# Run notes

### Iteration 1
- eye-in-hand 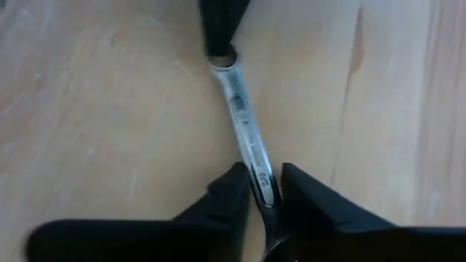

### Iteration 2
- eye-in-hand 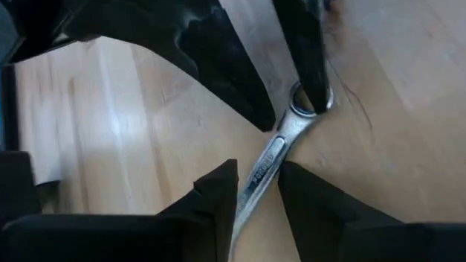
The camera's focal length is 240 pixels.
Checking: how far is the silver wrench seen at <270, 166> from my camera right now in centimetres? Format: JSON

{"answer_cm": 9.5}

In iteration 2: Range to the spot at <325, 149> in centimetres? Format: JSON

{"answer_cm": 8.4}

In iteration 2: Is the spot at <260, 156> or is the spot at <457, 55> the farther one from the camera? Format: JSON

{"answer": "spot at <260, 156>"}

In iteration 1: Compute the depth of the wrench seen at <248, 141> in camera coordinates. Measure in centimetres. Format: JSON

{"answer_cm": 8.7}

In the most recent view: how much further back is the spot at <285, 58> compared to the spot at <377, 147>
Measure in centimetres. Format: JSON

{"answer_cm": 3.0}

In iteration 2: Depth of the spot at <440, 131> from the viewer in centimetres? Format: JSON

{"answer_cm": 6.3}

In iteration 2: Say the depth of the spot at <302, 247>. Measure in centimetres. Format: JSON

{"answer_cm": 8.6}

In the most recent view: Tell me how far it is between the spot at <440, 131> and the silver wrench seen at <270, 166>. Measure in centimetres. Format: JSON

{"answer_cm": 5.3}

